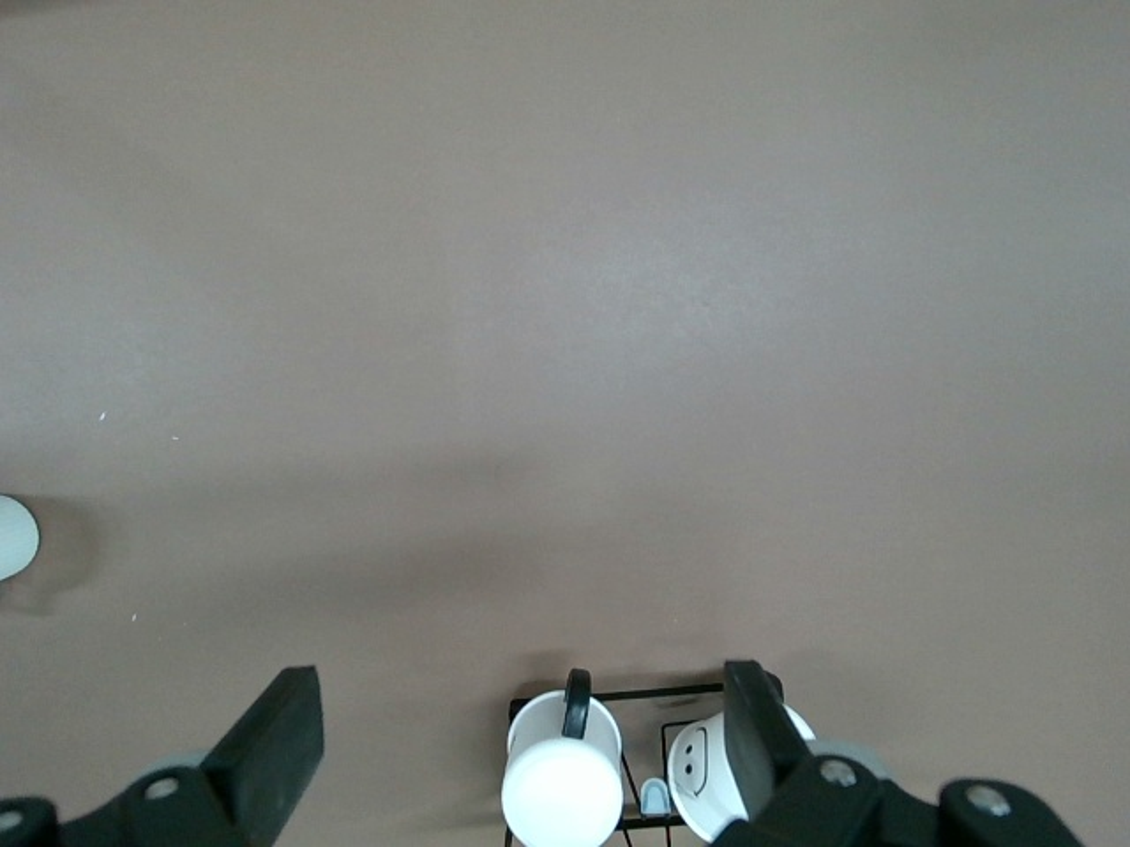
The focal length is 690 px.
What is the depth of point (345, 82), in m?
0.57
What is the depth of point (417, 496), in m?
0.61
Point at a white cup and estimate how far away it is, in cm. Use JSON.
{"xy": [562, 789], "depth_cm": 47.1}
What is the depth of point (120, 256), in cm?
58.4
